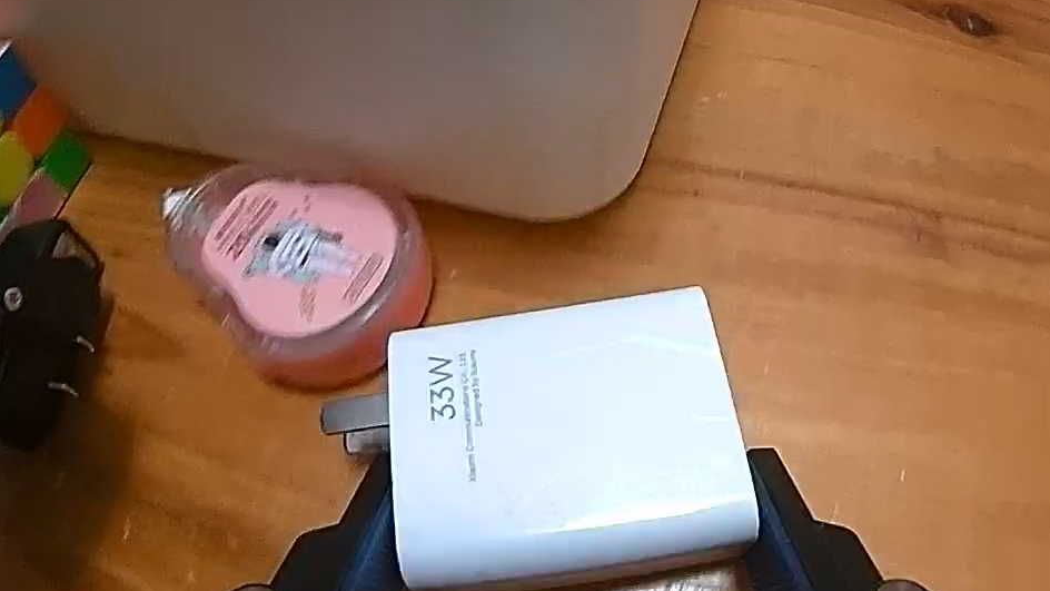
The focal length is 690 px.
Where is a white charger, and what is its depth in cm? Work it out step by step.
Location: (571, 444)
Endpoints: (391, 470), (737, 419)
Size in pixels = √((737 − 391)² + (470 − 419)²) = 350 px
Actual size ≈ 5.3 cm
Depth = focal length × actual size / size in pixels = 690 × 5.3 / 350 = 10.4 cm
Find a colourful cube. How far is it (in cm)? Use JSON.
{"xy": [21, 163], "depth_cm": 15.2}
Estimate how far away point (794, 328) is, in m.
0.139
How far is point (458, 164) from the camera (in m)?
0.136
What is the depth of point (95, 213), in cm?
16.9
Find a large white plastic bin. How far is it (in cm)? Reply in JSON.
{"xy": [472, 42], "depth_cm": 10.4}
